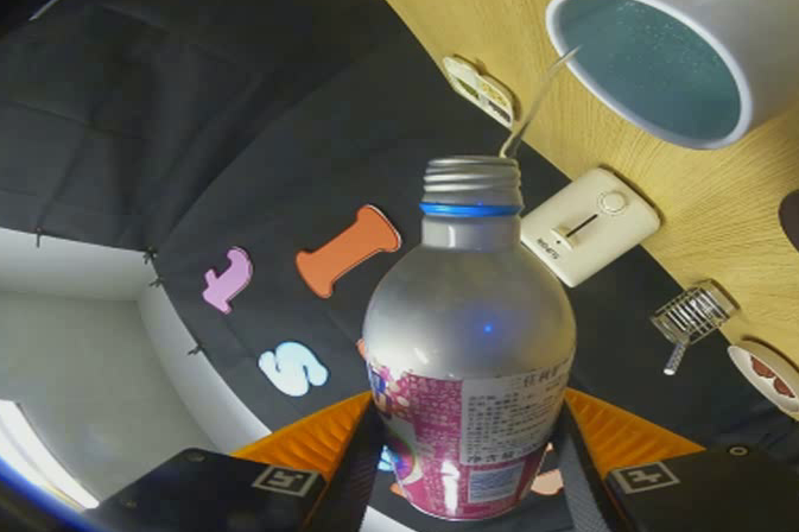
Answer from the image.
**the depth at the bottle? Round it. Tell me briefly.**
I'd say 4 inches.

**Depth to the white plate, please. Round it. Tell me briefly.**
Looks like 16 inches.

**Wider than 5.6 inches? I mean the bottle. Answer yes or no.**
no

